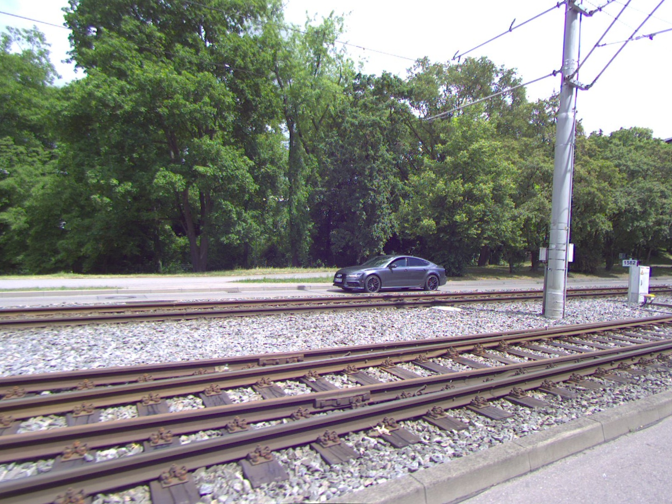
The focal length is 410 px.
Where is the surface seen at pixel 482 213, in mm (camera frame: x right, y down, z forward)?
(7754, -1948, 22156)

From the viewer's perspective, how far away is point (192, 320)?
806 cm

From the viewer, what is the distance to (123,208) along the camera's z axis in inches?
934

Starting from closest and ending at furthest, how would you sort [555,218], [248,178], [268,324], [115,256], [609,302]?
[268,324], [555,218], [609,302], [248,178], [115,256]

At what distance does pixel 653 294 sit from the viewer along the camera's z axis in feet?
50.6

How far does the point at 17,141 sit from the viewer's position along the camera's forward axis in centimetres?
3253

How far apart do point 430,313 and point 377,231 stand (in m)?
19.1

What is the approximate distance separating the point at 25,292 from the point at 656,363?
15.2 meters

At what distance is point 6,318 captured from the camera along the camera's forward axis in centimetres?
796

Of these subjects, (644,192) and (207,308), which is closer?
(207,308)

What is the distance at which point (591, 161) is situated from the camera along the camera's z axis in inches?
1077

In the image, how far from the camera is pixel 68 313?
846 centimetres

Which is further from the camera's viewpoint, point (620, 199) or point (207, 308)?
point (620, 199)

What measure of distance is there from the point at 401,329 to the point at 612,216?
115ft

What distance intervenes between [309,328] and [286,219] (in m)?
23.6

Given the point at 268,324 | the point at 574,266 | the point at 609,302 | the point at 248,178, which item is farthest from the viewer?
the point at 574,266

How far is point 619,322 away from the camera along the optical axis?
9027mm

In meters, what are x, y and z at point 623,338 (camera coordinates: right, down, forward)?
(5.36, 1.56, 7.83)

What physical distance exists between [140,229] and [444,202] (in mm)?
30572

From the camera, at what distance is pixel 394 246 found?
50.9 m

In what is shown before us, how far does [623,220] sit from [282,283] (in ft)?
88.2

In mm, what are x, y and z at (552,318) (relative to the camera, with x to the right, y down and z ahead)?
(4920, 1466, 9505)

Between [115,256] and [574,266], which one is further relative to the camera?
[115,256]
